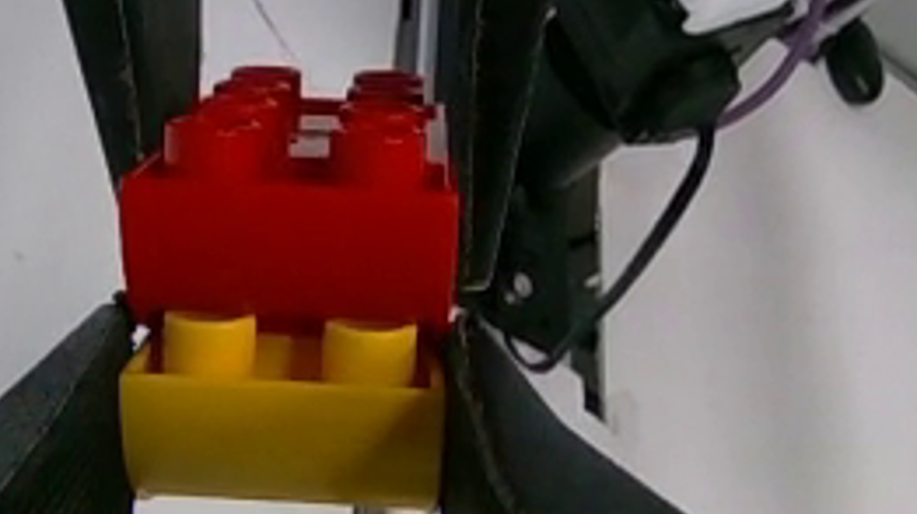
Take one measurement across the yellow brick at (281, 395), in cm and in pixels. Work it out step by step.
Real span ≈ 1.6 cm
Opposite edges: (276, 498), (285, 334)
Apparent span = √((285 - 276)² + (498 - 334)²) = 164 px
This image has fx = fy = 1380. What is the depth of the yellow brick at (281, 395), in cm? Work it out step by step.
Depth = focal length · real span / apparent span = 1380 · 1.6 / 164 = 13.5 cm
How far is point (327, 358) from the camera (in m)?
0.132
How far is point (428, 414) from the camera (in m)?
0.130
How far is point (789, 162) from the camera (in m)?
0.819
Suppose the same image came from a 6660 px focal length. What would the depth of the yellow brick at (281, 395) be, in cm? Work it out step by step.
Depth = focal length · real span / apparent span = 6660 · 1.6 / 164 = 65.0 cm
